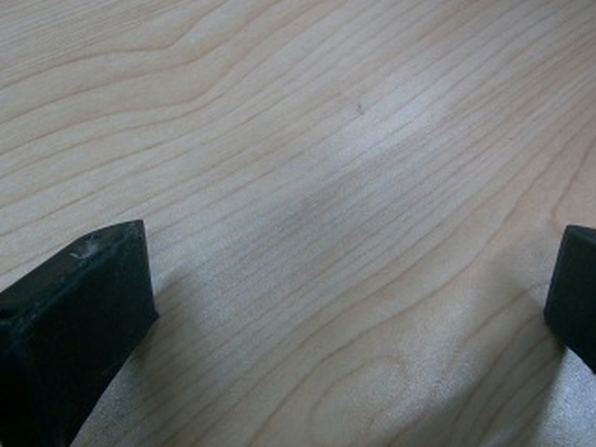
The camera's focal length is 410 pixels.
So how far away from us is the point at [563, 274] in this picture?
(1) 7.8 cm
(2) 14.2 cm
1
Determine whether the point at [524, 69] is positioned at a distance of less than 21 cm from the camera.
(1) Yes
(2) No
1
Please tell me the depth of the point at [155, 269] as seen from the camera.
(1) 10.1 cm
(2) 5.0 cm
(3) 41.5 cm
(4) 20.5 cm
1
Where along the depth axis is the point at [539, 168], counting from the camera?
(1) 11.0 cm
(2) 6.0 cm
1
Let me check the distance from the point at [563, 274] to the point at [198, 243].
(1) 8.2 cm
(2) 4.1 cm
1
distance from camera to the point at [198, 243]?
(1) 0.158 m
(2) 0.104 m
2
